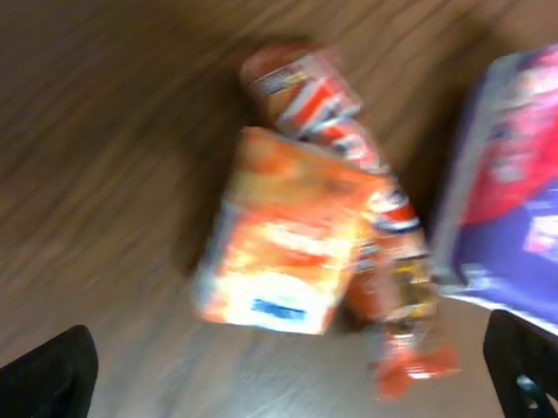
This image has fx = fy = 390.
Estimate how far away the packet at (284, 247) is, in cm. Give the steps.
True size ≈ 7.5 cm
Endpoints: (259, 326), (317, 149)
Size in pixels = sqrt((317 - 259)^2 + (326 - 149)^2) = 186 px
Distance = focal length * true size / size in pixels = 390 * 7.5 / 186 = 15.7 cm
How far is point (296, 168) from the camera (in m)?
0.149
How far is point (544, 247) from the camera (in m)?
0.176
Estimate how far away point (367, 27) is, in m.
0.210
